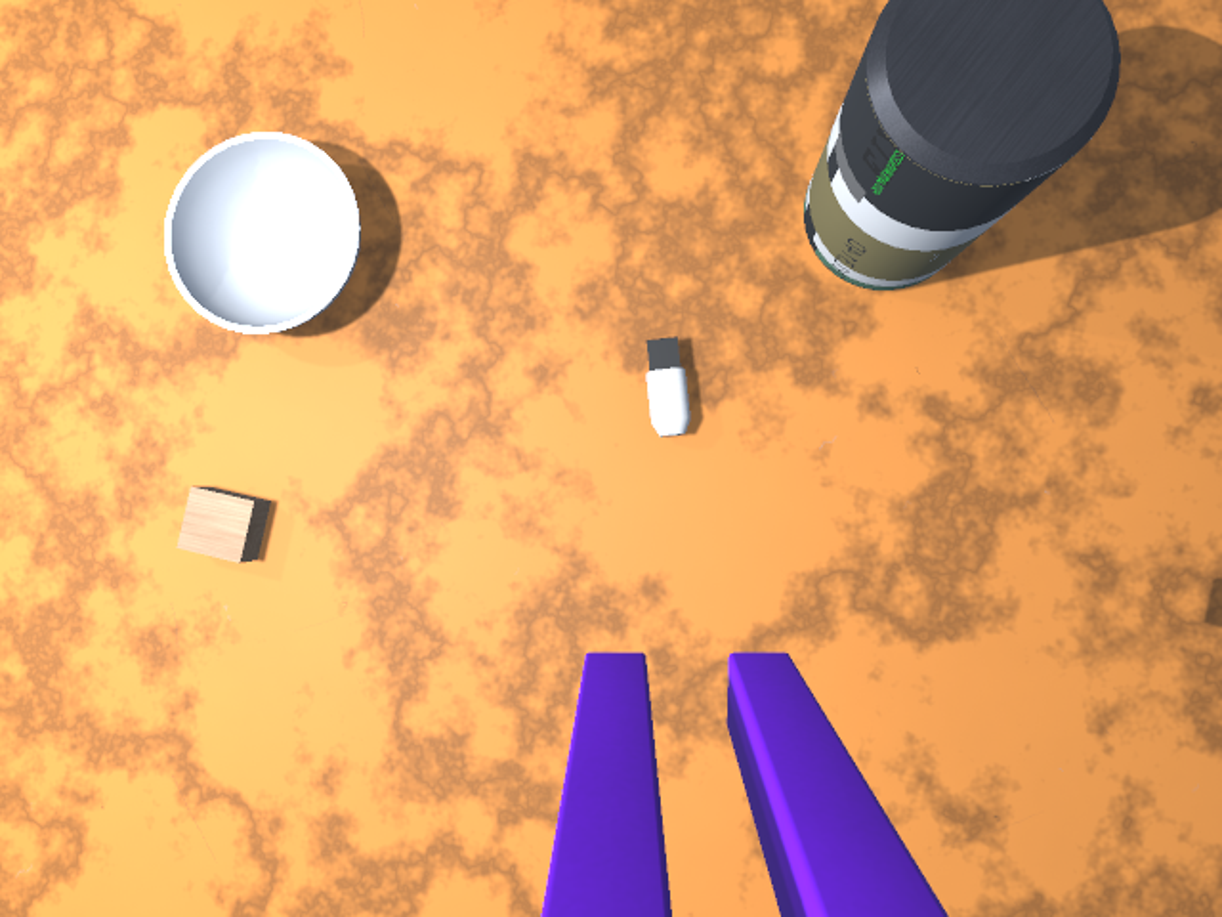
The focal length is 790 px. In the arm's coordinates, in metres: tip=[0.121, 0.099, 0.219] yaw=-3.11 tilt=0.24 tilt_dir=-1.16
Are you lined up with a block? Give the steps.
Block: at (224, 524)
Where the gripper would land: (683, 552)
Offset right in the picture ≈ -0.195 m
Offset up in the picture ≈ 0.010 m
Picture right, in the arm's axes = (cos(yaw), sin(yaw)) = (cos(-3.11), sin(-3.11)) = (-1.000, -0.032)
Picture up, in the arm's axes = (-sin(yaw), cos(yaw)) = (0.032, -1.000)
Move = offset right × picture right + offset up × picture up = -0.195 × (-1.000, -0.032) + 0.010 × (0.032, -1.000) = (0.195, -0.004) m
Goal = tip + move = (0.121, 0.099) + (0.195, -0.004) = (0.316, 0.095) m
Length of the move = √(0.195² + (-0.004)²) = 0.195 m
Lined up (within 0.02 m)? 0.195 ≥ 0.02, so no
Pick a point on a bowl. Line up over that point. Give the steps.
Bowl: at (262, 234)
Where the gripper would land: (683, 552)
Offset right in the picture ≈ -0.186 m
Offset up in the picture ≈ 0.138 m
Picture right, in the arm's axes = (cos(yaw), sin(yaw)) = (cos(-3.11), sin(-3.11)) = (-1.000, -0.032)
Picture up, in the arm's axes = (-sin(yaw), cos(yaw)) = (0.032, -1.000)
Move = offset right × picture right + offset up × picture up = -0.186 × (-1.000, -0.032) + 0.138 × (0.032, -1.000) = (0.190, -0.132) m
Goal = tip + move = (0.121, 0.099) + (0.190, -0.132) = (0.311, -0.033) m
Length of the move = √(0.190² + (-0.132)²) = 0.231 m
Lined up before the move (within 0.02 m)? 0.231 ≥ 0.02, so no
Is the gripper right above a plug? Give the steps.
Plug: at (667, 388)
Where the gripper would land: (683, 552)
Offset right in the picture ≈ -0.007 m
Offset up in the picture ≈ 0.067 m
Picture right, in the arm's axes = (cos(yaw), sin(yaw)) = (cos(-3.11), sin(-3.11)) = (-1.000, -0.032)
Picture up, in the arm's axes = (-sin(yaw), cos(yaw)) = (0.032, -1.000)
Move = offset right × picture right + offset up × picture up = -0.007 × (-1.000, -0.032) + 0.067 × (0.032, -1.000) = (0.009, -0.067) m
Goal = tip + move = (0.121, 0.099) + (0.009, -0.067) = (0.130, 0.032) m
Length of the move = √(0.009² + (-0.067)²) = 0.068 m
Lined up (within 0.02 m)? 0.068 ≥ 0.02, so no
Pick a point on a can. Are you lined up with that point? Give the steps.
Can: at (953, 128)
Where the gripper would land: (683, 552)
Offset right in the picture ≈ 0.071 m
Offset up in the picture ≈ 0.122 m
Picture right, in the arm's axes = (cos(yaw), sin(yaw)) = (cos(-3.11), sin(-3.11)) = (-1.000, -0.032)
Picture up, in the arm's axes = (-sin(yaw), cos(yaw)) = (0.032, -1.000)
Move = offset right × picture right + offset up × picture up = 0.071 × (-1.000, -0.032) + 0.122 × (0.032, -1.000) = (-0.067, -0.124) m
Goal = tip + move = (0.121, 0.099) + (-0.067, -0.124) = (0.054, -0.025) m
Length of the move = √((-0.067)² + (-0.124)²) = 0.141 m
Lined up (within 0.02 m)? 0.141 ≥ 0.02, so no
